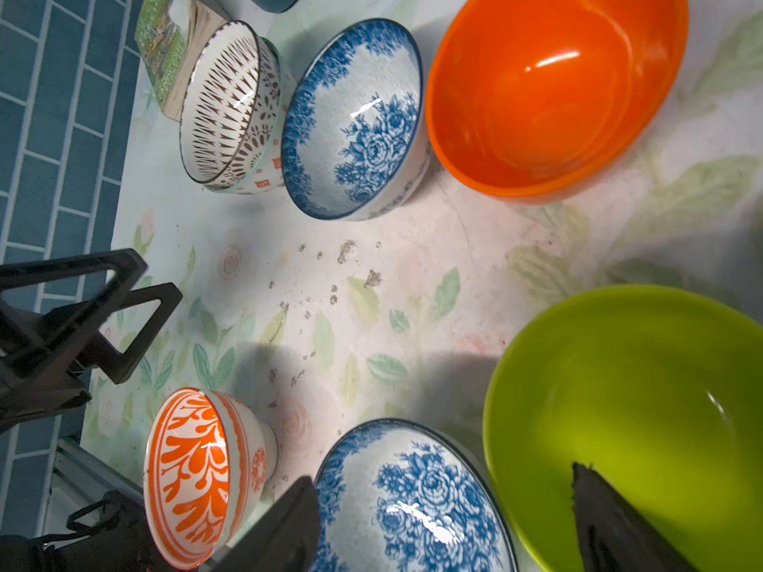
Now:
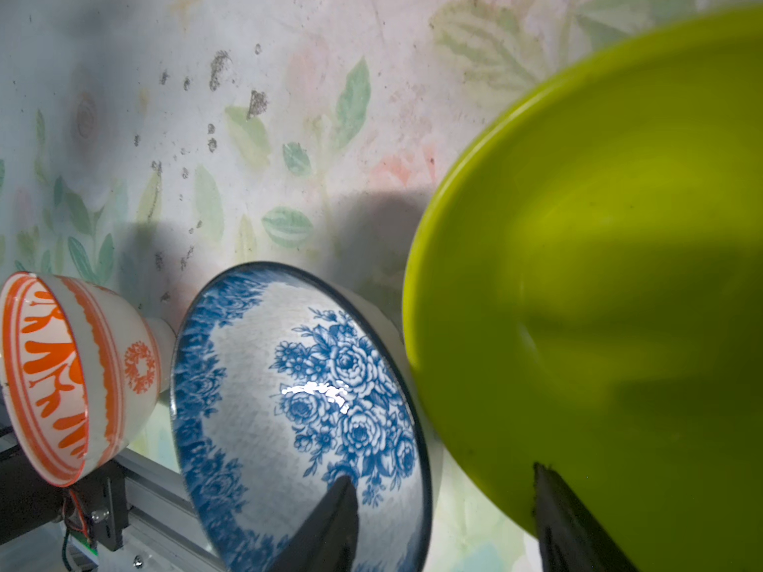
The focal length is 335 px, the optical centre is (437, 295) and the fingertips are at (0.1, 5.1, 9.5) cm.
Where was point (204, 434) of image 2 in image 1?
[326, 539]
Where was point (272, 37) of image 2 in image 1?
[390, 240]
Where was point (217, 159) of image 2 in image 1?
[335, 310]
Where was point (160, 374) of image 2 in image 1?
[266, 474]
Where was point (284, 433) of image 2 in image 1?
[377, 541]
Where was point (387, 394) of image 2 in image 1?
[465, 514]
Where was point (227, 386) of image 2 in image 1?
[344, 498]
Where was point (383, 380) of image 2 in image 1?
[462, 502]
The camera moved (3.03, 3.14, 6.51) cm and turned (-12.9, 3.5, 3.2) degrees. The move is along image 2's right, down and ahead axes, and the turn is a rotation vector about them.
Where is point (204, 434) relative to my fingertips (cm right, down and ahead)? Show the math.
In image 1: (326, 539)
Lens distortion: small
Corrected for the turn = (326, 539) rotated by (12.9, -3.5, -3.2) degrees = (329, 447)
Parallax in x = 329 - 204 = 125 px
Pixels from centre = 329 - 437 = -108 px
Depth = (focal length × move right - pixels from centre × move ahead) / parallax = (335 × 3.03 - (-108) × 6.51) / 125 = (1015.05 - (-703.08)) / 125 = 1718.13 / 125 = 13.7 cm
Right of the camera ≈ -9.5 cm
Down from the camera ≈ 5.4 cm
From the fingertips = (right, down, depth) - fingertips = (-9.5, 5.4, 13.7) - (0.1, 5.1, 9.5) = (-9.6, 0.3, 4.2) cm
Between the fingers? no
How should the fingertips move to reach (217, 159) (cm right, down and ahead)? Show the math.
In image 1: (335, 310)
Lens distortion: small
Corrected for the turn = (335, 310) rotated by (12.9, -3.5, -3.2) degrees = (309, 240)
Parallax in x = 309 - 217 = 92 px
Pixels from centre = 309 - 437 = -128 px
Depth = (focal length × move right - pixels from centre × move ahead) / parallax = (335 × 3.03 - (-128) × 6.51) / 92 = (1015.05 - (-833.28)) / 92 = 1848.33 / 92 = 20.1 cm
Right of the camera ≈ -13.3 cm
Down from the camera ≈ -7.7 cm
From the fingertips = (right, down, depth) - fingertips = (-13.3, -7.7, 20.1) - (0.1, 5.1, 9.5) = (-13.4, -12.8, 10.6) cm
Between the fingers? no
